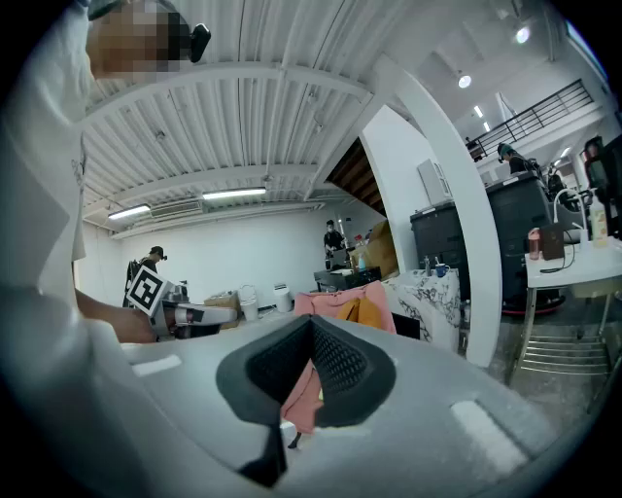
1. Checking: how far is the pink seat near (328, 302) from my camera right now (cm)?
Depth: 97.8 cm.
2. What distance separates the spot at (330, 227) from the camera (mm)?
The spot at (330, 227) sits about 3352 mm away.
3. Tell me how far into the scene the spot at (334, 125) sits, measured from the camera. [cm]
It's roughly 181.5 cm from the lens.
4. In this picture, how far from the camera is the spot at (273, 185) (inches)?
Its depth is about 123.6 in.
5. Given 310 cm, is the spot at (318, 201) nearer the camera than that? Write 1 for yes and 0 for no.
0
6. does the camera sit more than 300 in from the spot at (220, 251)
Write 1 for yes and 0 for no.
0
